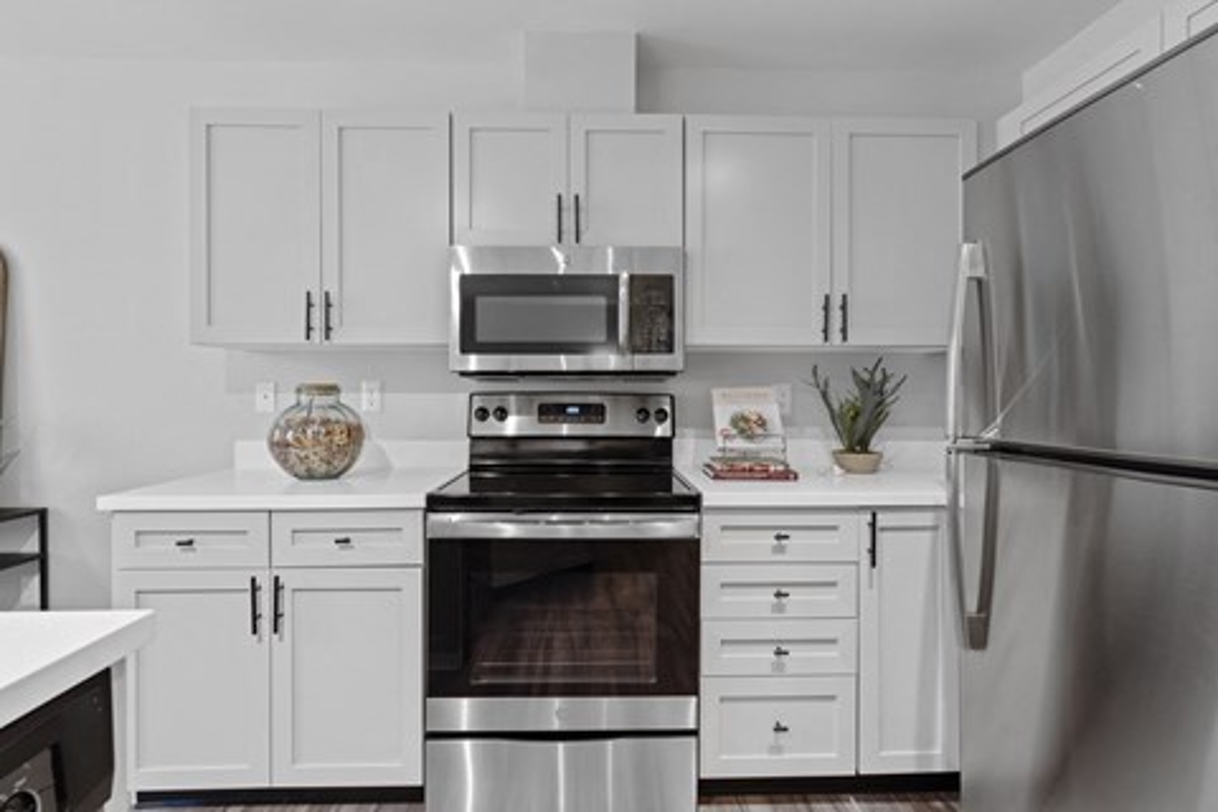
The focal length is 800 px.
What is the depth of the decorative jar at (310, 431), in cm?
245.7
